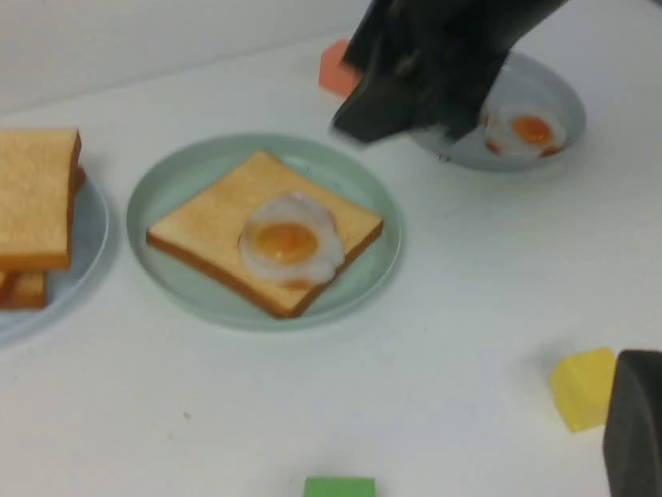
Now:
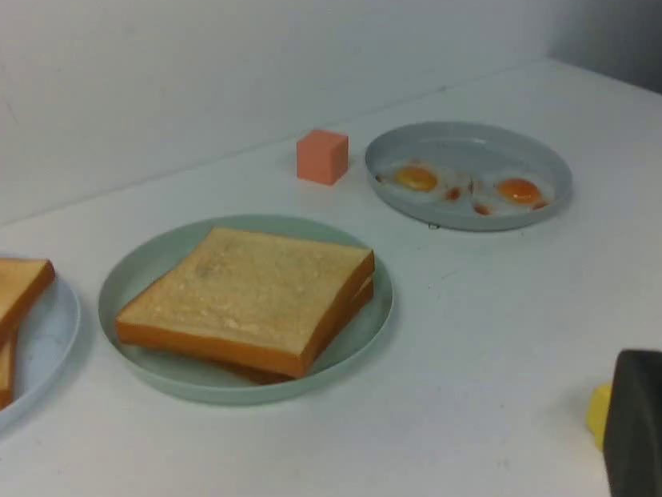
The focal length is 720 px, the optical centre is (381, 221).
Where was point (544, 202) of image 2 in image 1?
[554, 145]
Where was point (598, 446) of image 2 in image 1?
[556, 406]
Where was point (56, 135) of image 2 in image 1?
[89, 24]
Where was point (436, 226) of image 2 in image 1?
[446, 158]
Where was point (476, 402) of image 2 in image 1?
[457, 351]
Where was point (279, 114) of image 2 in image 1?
[309, 12]
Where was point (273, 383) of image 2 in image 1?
[280, 314]
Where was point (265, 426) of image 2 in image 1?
[269, 351]
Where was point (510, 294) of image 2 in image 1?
[505, 243]
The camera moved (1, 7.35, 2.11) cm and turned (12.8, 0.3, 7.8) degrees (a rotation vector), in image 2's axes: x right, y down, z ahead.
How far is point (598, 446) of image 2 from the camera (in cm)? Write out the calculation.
Match in image 1: (556, 406)
Lens distortion: small
Without the rotation = (556, 406) rotated by (-12.8, -0.3, -7.8) degrees = (604, 562)
Disparity in y = 562 - 446 = 116 px
Pixels from centre = 562 - 221 = 341 px
Depth = (focal length * move down - pixels from centre * move ahead) / disparity = (720 * 7.35 - 341 * 2.11) / 116 = (5292 - 719.51) / 116 = 4572.49 / 116 = 39.4 cm
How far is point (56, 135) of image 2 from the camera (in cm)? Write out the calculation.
Match in image 1: (89, 24)
Lens distortion: small
Without the rotation = (89, 24) rotated by (-12.8, -0.3, -7.8) degrees = (80, 229)
Disparity in y = 229 - 135 = 94 px
Pixels from centre = 229 - 221 = 8 px
Depth = (focal length * move down - pixels from centre * move ahead) / disparity = (720 * 7.35 - 8 * 2.11) / 94 = (5292 - 16.88) / 94 = 5275.12 / 94 = 56.1 cm
